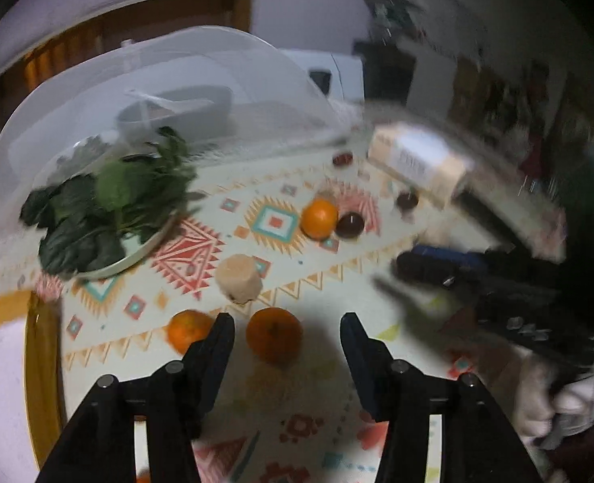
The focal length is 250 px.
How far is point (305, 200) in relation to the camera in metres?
0.274

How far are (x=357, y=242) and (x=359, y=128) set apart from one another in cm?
32.0

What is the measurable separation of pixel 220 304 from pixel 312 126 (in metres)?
0.286

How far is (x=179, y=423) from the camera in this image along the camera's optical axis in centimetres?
4.8

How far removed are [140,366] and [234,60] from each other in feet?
1.341

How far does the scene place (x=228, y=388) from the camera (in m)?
0.138

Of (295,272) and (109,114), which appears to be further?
(109,114)

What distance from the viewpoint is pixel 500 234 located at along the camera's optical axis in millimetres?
264

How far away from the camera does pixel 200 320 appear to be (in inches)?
5.66

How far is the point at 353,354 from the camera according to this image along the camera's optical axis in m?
0.093

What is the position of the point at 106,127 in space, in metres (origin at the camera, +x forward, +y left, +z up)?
(0.314, 0.339, 0.213)

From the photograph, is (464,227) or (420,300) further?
(464,227)

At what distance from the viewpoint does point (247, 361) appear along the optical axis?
15.3 cm

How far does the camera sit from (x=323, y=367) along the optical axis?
0.509 feet

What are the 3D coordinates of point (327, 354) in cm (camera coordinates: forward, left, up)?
(16.2, -2.2, -8.0)

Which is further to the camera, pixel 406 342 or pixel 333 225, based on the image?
pixel 333 225

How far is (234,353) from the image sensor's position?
0.512ft

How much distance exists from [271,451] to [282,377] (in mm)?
53

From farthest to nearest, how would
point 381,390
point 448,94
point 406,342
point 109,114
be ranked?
point 448,94 → point 109,114 → point 406,342 → point 381,390

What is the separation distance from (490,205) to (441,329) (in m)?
0.300

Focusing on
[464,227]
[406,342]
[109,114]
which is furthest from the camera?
[109,114]

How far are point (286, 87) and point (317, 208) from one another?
232 mm

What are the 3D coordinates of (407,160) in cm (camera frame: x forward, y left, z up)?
(30.1, -15.1, 11.2)
